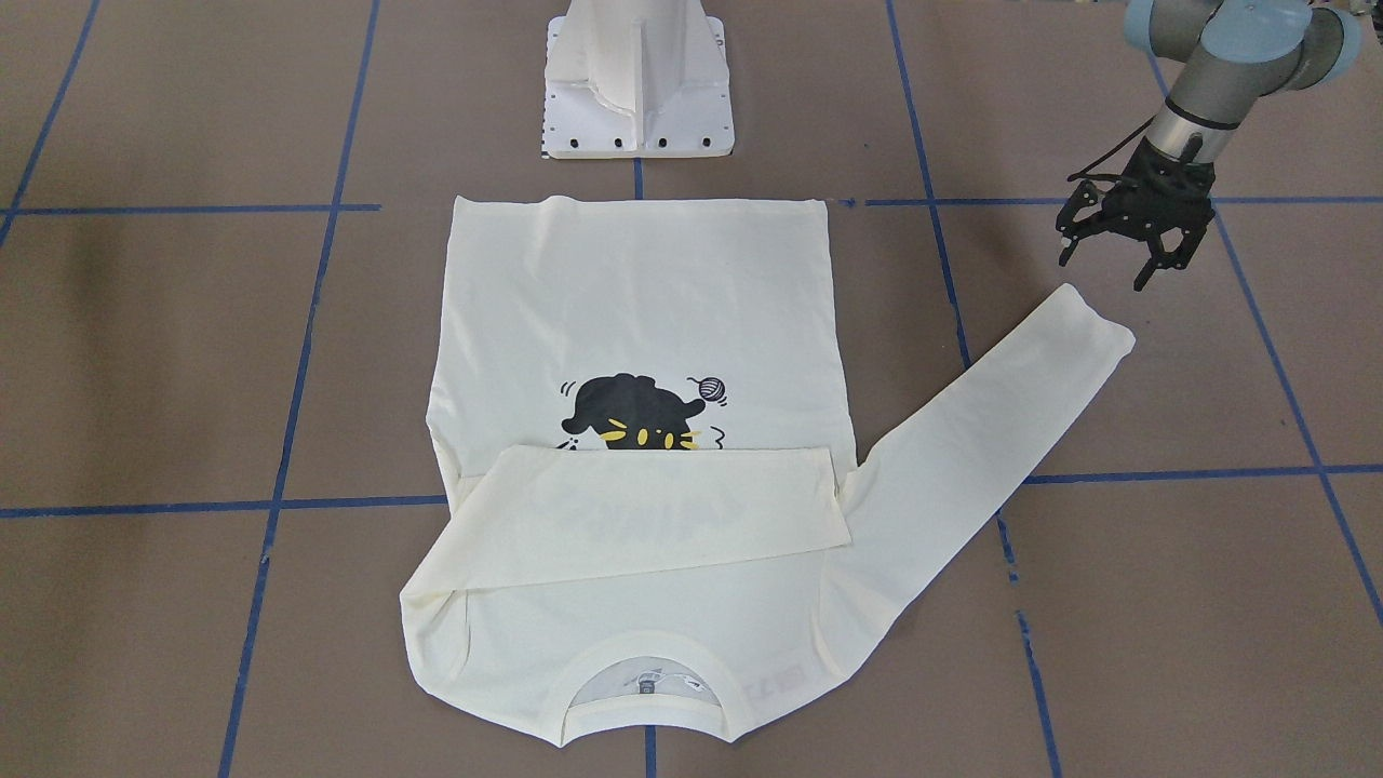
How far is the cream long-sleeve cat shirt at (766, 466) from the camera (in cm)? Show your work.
Edge pixels: (761, 731), (771, 201)
Actual span ≈ 64.7 cm
Span in pixels = √((771 − 761)² + (731 − 201)²) = 530 px
Focal length ≈ 750 px
Depth = focal length × actual span ÷ span in pixels = 750 × 64.7 ÷ 530 = 91.6 cm
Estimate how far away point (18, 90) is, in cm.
102.3
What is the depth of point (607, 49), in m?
0.967
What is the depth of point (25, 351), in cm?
87.3
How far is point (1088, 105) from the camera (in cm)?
112.0
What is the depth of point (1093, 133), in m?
1.085
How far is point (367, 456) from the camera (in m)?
0.841
